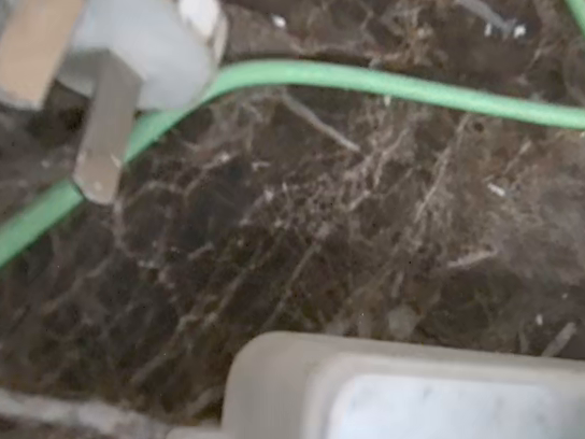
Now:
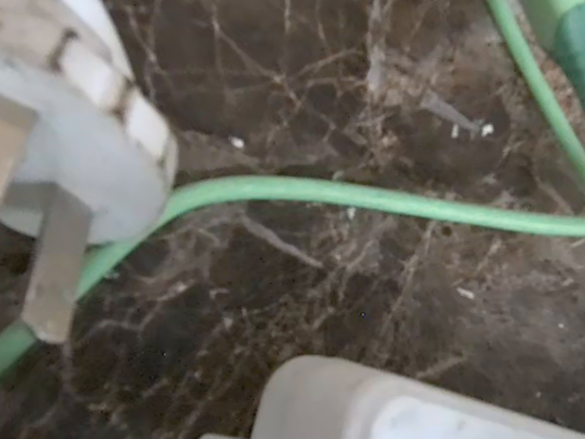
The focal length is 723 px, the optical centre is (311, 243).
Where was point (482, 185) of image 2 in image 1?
[513, 85]
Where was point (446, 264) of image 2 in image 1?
[478, 159]
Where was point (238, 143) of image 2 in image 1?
[279, 22]
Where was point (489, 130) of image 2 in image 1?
[521, 32]
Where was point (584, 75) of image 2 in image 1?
out of view
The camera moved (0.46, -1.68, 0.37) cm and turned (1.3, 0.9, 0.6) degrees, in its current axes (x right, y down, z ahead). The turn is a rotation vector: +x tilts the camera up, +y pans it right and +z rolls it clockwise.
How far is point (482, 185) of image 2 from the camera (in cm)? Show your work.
In image 1: (513, 85)
Lens distortion: small, but non-square pixels can throw off triangulation
Depth by eye ≈ 15.0 cm
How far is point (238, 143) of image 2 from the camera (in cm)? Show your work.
In image 1: (279, 22)
Lens distortion: small, but non-square pixels can throw off triangulation
Depth by eye ≈ 12.0 cm
